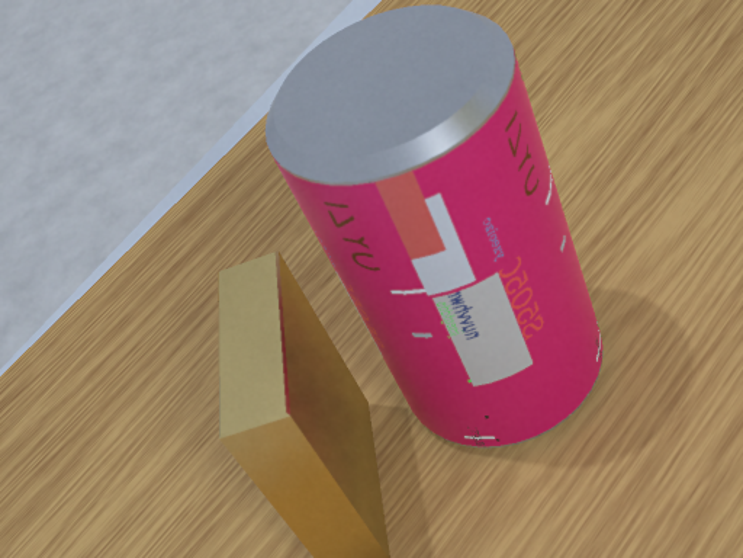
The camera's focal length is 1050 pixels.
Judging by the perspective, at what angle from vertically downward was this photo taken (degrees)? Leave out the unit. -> 47
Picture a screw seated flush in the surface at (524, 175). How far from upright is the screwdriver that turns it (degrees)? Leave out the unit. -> 90
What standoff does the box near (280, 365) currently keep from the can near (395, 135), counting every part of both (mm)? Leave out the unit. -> 14
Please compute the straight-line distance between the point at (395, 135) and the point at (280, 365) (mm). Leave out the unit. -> 68
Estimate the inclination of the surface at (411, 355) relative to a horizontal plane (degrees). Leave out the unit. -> 90
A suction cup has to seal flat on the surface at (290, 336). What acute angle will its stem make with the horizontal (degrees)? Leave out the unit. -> 1
